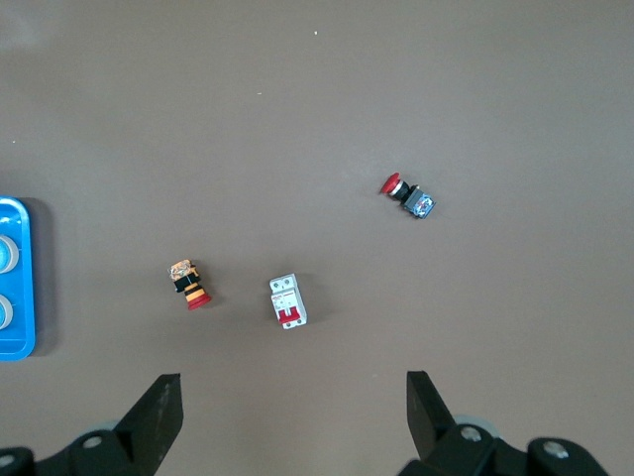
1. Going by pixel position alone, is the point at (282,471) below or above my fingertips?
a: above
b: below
b
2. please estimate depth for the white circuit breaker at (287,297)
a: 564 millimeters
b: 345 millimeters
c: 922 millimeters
a
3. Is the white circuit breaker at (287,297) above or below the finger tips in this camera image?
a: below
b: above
b
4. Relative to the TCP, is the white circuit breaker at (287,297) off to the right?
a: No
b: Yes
a
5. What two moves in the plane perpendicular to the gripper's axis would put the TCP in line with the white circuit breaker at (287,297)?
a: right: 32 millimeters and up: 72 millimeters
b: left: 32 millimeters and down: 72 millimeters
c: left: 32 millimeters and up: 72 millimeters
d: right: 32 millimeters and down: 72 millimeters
b
